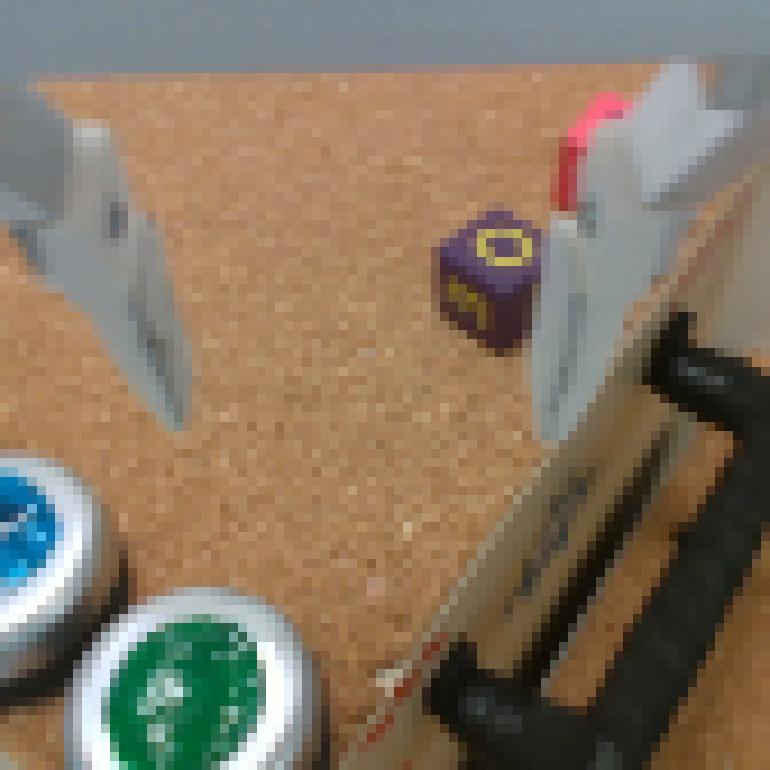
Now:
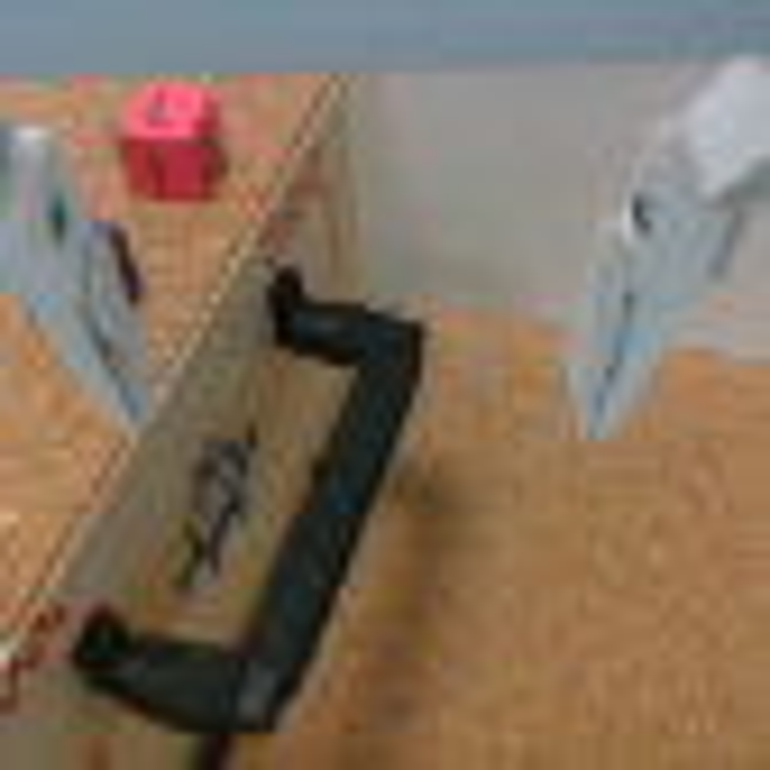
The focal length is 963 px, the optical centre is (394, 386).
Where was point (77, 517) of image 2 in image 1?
[474, 550]
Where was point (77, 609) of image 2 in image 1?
[450, 636]
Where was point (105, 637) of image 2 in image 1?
[460, 664]
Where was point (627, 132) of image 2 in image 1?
out of view
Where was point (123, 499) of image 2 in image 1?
[510, 533]
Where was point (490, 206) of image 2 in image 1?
out of view
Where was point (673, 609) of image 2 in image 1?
out of view
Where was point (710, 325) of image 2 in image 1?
out of view
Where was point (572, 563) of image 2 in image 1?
out of view
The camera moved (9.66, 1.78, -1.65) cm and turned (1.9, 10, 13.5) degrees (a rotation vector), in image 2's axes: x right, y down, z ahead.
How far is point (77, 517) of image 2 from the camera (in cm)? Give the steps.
Match in image 1: (474, 550)
Lens distortion: small
With the camera's turn undone = (474, 550) rotated by (-1.9, -10, -13.5) degrees = (347, 579)
Disparity in x = 347 − 77 = 270 px
Pixels from centre = 347 − 394 = -47 px
Depth = (focal length × move right − pixels from centre × move ahead) ÷ disparity = (963 × 9.66 − (-47) × (-1.65)) ÷ 270 = (9302.58 − 77.55) ÷ 270 = 9225.03 ÷ 270 = 34.2 cm
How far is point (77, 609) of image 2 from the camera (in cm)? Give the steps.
Match in image 1: (450, 636)
Lens distortion: small
With the camera's turn undone = (450, 636) rotated by (-1.9, -10, -13.5) degrees = (344, 670)
Disparity in x = 344 − 77 = 267 px
Pixels from centre = 344 − 394 = -50 px
Depth = (focal length × move right − pixels from centre × move ahead) ÷ disparity = (963 × 9.66 − (-50) × (-1.65)) ÷ 267 = (9302.58 − 82.5) ÷ 267 = 9220.08 ÷ 267 = 34.5 cm
